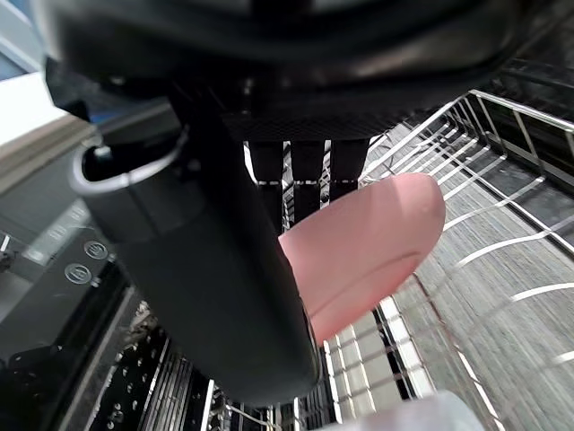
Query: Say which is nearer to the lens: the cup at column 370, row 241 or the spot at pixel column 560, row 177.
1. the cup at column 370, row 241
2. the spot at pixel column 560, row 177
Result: 1
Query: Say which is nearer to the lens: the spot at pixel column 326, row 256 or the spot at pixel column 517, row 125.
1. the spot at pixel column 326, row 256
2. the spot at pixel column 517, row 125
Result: 1
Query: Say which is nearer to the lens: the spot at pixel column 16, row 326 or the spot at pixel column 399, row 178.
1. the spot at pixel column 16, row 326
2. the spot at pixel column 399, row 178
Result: 2
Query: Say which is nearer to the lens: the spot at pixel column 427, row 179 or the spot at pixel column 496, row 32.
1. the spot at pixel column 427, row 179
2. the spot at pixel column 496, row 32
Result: 2
